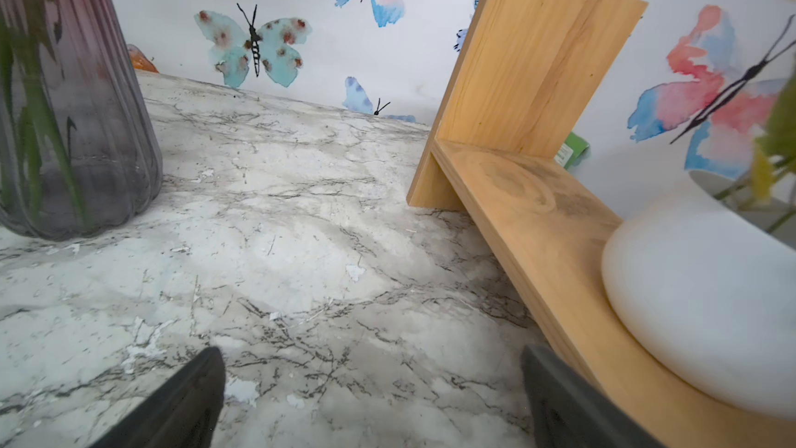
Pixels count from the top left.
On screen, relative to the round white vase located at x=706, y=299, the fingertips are lower.
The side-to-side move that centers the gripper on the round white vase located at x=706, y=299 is 0.147 metres to the right.
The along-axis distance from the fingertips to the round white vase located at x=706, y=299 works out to 0.039 metres.
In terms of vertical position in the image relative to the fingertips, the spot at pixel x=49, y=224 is further up.
